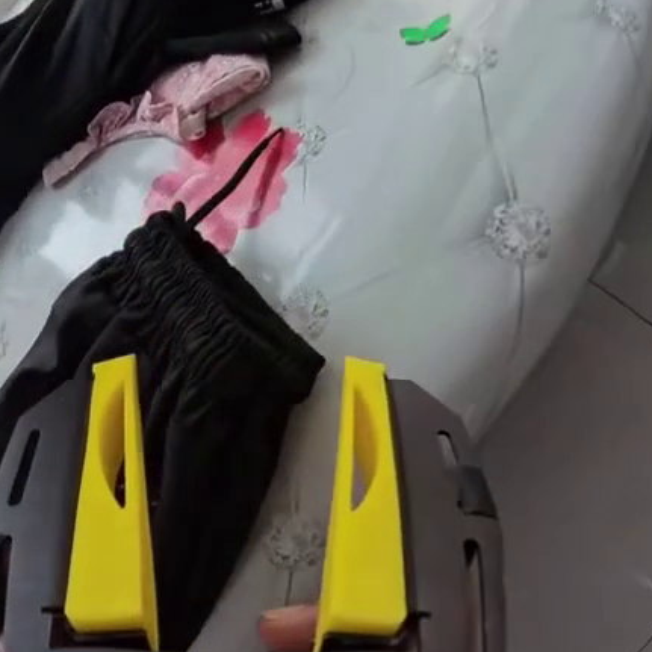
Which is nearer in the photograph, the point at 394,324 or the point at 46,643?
the point at 46,643

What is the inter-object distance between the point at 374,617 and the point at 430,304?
0.17m

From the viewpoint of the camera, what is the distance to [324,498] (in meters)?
0.20

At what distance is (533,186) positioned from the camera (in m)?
0.21

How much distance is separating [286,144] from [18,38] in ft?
1.24

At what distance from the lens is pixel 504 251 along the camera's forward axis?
0.683 ft

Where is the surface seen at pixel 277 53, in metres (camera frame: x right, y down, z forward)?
(-0.027, -0.221, 0.310)

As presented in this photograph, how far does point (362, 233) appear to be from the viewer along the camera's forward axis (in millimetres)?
234

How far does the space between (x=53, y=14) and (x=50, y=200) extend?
21.4 cm

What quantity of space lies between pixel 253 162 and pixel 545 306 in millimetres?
201

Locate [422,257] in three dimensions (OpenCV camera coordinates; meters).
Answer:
(0.050, -0.035, 0.219)

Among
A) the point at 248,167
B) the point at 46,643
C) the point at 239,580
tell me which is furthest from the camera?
the point at 248,167

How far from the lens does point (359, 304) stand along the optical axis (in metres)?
0.22

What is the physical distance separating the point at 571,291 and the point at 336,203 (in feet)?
0.45

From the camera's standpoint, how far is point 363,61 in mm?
272

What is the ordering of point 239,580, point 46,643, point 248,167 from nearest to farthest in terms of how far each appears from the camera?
point 46,643
point 239,580
point 248,167

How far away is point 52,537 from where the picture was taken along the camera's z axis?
0.06 metres

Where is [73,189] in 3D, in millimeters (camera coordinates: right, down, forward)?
(-250, -148, 374)

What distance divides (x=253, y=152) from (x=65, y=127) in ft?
0.79

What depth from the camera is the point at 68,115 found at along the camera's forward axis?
13.77 inches

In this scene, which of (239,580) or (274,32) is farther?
(274,32)

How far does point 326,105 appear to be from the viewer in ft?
0.89
